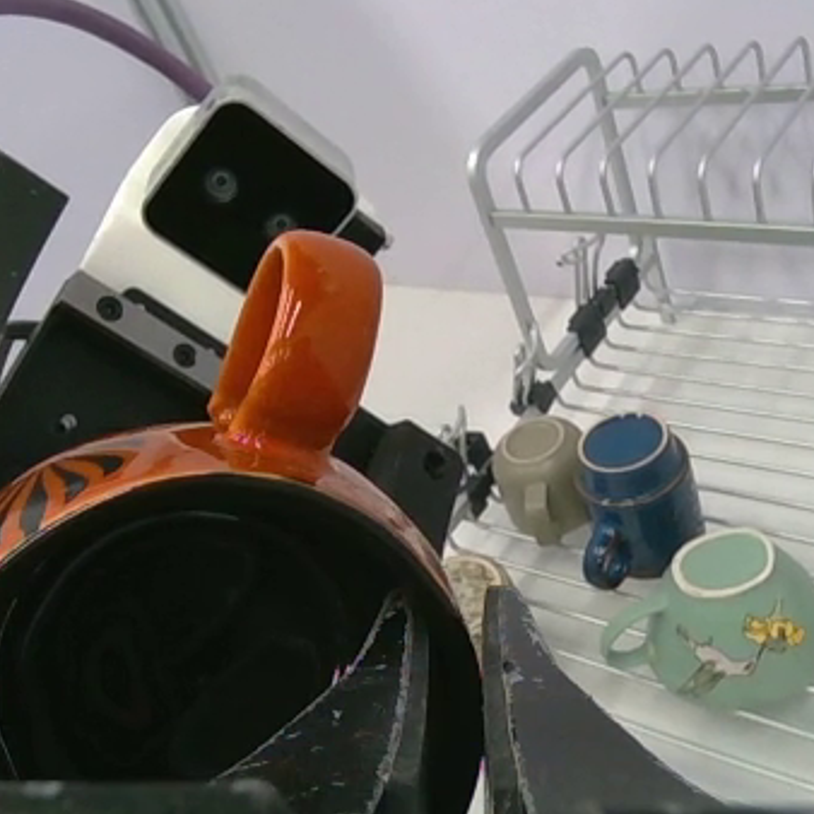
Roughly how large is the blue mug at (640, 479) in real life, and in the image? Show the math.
Physical span: about 9.5 cm
Endpoints: (639, 415), (644, 578)
Span in the image = sqrt((644 - 639)^2 + (578 - 415)^2) = 163 px
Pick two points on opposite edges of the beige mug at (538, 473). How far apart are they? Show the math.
Physical span: about 8.1 cm
Endpoints: (534, 415), (543, 542)
Span in the image = sqrt((543 - 534)^2 + (542 - 415)^2) = 127 px
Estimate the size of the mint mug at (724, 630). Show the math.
Physical span: about 9.0 cm
Endpoints: (664, 573), (794, 698)
Span in the image = sqrt((794 - 664)^2 + (698 - 573)^2) = 180 px
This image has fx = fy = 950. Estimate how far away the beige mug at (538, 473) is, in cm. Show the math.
Distance = focal length * physical span / span in the image = 950 * 8.1 / 127 = 60.6 cm
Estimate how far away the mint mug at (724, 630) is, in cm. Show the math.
Distance = focal length * physical span / span in the image = 950 * 9.0 / 180 = 47.5 cm
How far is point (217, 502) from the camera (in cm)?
12.9
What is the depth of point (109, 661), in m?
0.147
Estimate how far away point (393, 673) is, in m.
0.105
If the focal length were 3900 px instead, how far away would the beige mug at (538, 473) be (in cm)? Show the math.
Distance = focal length * physical span / span in the image = 3900 * 8.1 / 127 = 248.7 cm
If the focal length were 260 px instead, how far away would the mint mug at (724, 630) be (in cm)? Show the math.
Distance = focal length * physical span / span in the image = 260 * 9.0 / 180 = 13.0 cm
